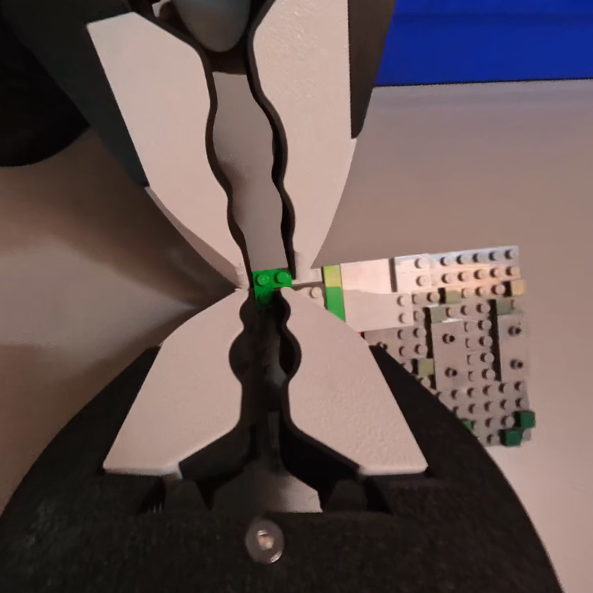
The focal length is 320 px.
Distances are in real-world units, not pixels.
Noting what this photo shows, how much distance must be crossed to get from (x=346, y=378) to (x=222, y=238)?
6.6 cm

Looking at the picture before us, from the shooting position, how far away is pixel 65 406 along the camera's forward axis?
142mm

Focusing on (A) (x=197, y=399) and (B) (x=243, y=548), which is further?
(A) (x=197, y=399)

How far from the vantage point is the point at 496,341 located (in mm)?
159

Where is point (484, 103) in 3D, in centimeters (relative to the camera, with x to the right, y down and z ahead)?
(14.5, -15.0, 28.1)

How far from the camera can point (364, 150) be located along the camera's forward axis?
0.240 m

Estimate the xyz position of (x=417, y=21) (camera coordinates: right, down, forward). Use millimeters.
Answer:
(74, -172, 223)

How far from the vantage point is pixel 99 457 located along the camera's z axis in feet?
0.195

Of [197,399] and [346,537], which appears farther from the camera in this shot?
[197,399]

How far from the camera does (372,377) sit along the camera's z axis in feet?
0.281

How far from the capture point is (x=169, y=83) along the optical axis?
0.294 feet

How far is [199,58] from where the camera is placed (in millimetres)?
88

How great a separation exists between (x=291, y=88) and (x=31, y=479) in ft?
0.370

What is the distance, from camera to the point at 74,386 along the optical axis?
0.146 m

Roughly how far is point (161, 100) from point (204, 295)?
0.338ft

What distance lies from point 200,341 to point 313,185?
0.063m

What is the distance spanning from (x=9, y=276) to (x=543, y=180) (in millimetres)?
353

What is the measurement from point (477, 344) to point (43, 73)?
0.939 feet

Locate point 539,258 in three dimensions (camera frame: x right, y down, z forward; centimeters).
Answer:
(15.7, -2.3, 23.1)

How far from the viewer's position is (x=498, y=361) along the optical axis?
6.24 inches
